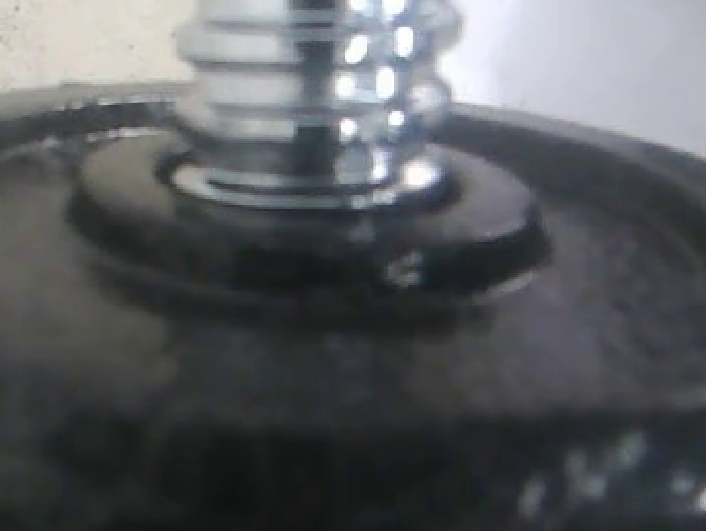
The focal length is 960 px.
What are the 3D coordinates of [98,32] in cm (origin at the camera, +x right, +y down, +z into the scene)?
(-6.2, -5.7, 23.0)

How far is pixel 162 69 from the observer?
0.227 meters

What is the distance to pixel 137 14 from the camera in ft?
0.756

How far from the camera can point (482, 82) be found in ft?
0.724

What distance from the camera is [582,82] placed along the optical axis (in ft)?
0.717

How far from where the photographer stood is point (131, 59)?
0.228 metres

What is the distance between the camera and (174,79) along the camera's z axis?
0.225 metres

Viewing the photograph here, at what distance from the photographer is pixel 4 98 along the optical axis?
227mm

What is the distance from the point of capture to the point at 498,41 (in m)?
0.222

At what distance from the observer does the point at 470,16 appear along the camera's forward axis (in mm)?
225
